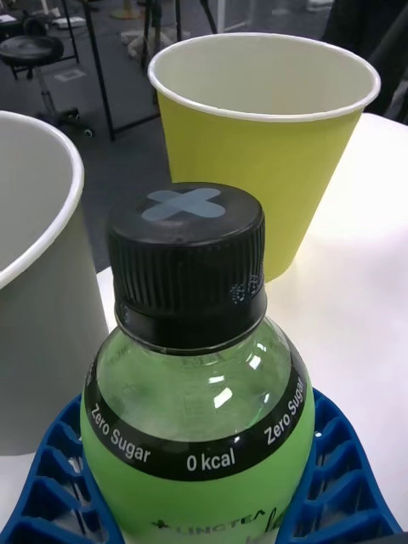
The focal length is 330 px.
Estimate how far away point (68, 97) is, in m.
2.422
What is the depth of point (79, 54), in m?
2.971
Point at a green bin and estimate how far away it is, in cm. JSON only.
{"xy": [255, 161], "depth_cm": 27.3}
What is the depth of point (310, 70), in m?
0.360
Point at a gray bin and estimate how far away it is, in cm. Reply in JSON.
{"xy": [34, 340], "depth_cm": 19.0}
